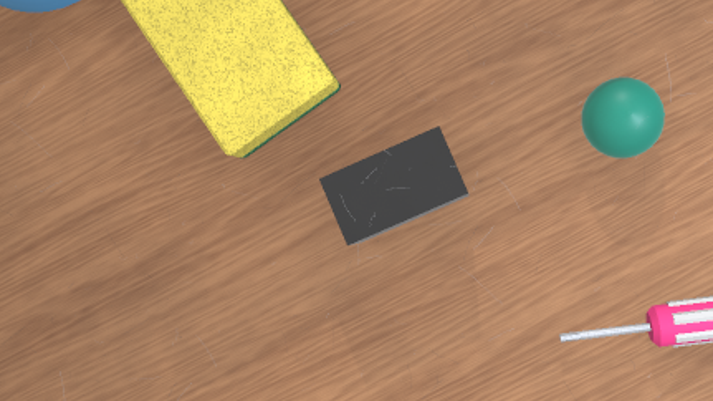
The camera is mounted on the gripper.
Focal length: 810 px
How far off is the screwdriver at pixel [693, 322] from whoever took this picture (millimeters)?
The scene depth at the screwdriver at pixel [693, 322] is 386 mm.
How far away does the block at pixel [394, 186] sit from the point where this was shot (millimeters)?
Along the camera's viewing axis, the block at pixel [394, 186] is 381 mm out.
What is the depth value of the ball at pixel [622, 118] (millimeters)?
Seen from the camera, the ball at pixel [622, 118] lies at a depth of 375 mm.
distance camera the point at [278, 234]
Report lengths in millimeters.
Relative to the camera, the point at [278, 234] sits at a depth of 438 mm.
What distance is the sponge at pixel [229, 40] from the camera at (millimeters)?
The sponge at pixel [229, 40] has a depth from the camera of 415 mm.
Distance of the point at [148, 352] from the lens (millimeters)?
Seen from the camera, the point at [148, 352] lies at a depth of 447 mm.
